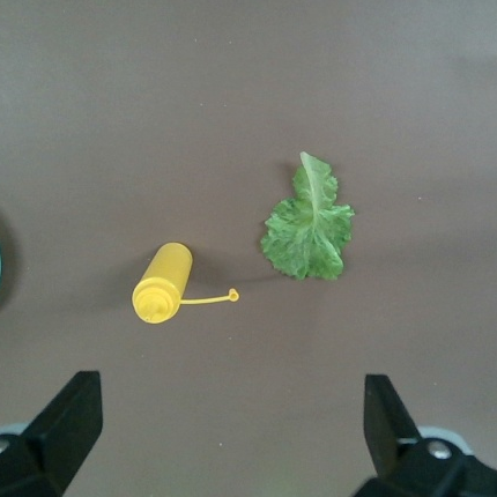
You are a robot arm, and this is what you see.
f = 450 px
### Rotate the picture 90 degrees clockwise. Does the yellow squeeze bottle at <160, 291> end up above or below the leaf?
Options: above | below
above

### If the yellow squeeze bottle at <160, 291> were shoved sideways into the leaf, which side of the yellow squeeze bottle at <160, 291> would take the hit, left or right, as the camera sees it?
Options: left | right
right

